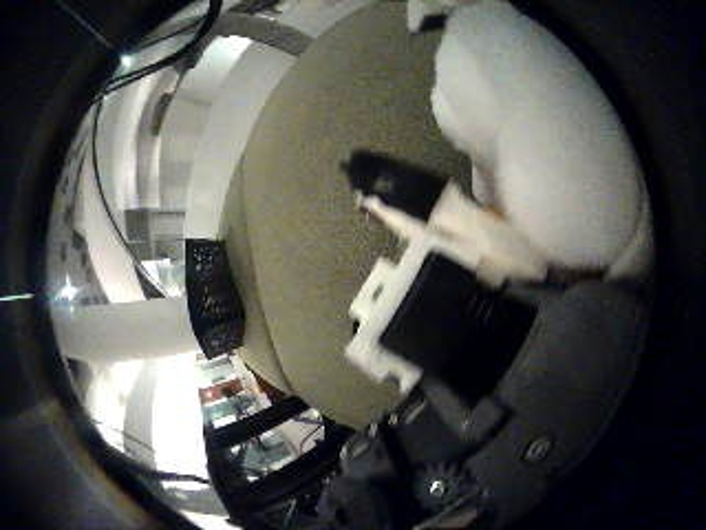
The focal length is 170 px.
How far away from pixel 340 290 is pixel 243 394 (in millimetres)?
6969

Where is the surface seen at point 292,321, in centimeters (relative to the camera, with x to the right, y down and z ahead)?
(-8.3, 8.6, 22.4)

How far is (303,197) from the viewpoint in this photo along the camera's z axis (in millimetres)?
179

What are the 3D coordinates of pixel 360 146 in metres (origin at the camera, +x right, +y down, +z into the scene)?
(0.009, -0.096, 0.122)

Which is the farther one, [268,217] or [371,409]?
[268,217]

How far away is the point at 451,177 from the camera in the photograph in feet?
0.267

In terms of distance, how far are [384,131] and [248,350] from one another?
26.86 inches

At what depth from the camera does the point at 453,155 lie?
0.078 m

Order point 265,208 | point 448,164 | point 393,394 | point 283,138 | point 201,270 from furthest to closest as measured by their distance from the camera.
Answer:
point 201,270
point 265,208
point 283,138
point 393,394
point 448,164

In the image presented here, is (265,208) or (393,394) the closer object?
(393,394)

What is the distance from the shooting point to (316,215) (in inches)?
6.50

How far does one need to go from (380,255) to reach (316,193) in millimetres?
97

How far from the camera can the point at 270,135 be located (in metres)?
0.245

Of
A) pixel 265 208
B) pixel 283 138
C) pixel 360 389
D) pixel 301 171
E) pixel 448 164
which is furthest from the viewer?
pixel 265 208

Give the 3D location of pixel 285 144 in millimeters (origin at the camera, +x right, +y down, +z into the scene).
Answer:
(-95, -172, 203)

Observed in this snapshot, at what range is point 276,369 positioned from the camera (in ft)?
1.025

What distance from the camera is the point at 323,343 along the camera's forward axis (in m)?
0.179

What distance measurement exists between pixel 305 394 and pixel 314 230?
0.280 m

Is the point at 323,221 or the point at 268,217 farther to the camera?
the point at 268,217

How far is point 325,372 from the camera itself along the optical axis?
184mm

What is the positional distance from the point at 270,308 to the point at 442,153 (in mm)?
317

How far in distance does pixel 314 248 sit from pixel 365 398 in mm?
170

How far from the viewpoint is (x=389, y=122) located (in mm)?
102
